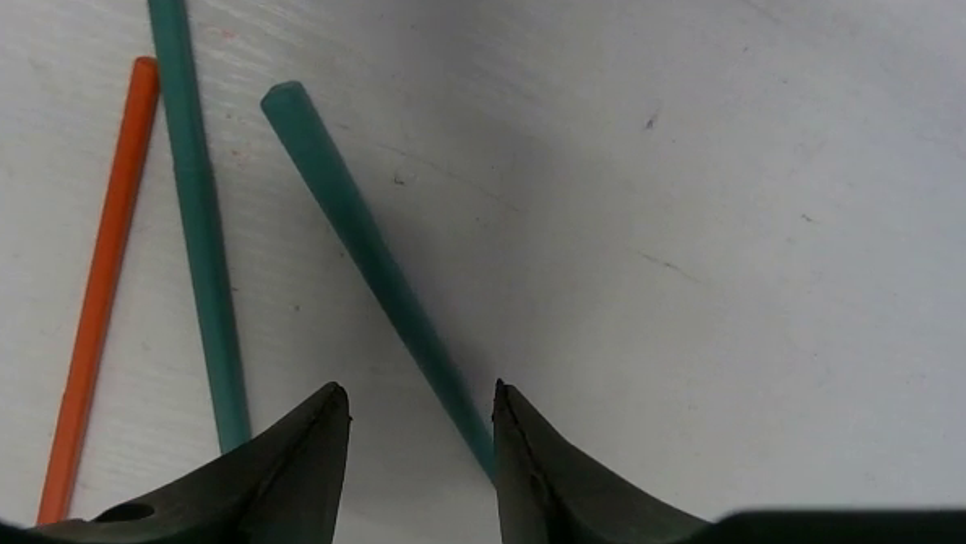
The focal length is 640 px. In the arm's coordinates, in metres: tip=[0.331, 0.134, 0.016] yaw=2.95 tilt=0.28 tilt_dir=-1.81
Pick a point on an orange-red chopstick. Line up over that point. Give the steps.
Orange-red chopstick: pixel (142, 103)
Going straight down, the gripper lands at: (420, 379)
Gap right in the image ≈ -0.048 m
Gap up in the image ≈ 0.067 m
Image right, in the arm's axes = (cos(yaw), sin(yaw)) = (cos(2.95), sin(2.95)) = (-0.982, 0.190)
Image up, in the arm's axes = (-sin(yaw), cos(yaw)) = (-0.190, -0.982)
Move = gap right × image right + gap up × image up = -0.048 × (-0.982, 0.190) + 0.067 × (-0.190, -0.982) = (0.034, -0.075) m
Goal = tip + move = (0.331, 0.134) + (0.034, -0.075) = (0.365, 0.059) m
Distance to move = √(0.034² + (-0.075)²) = 0.082 m
Lined up already (within 0.02 m)? 0.082 ≥ 0.02, so no
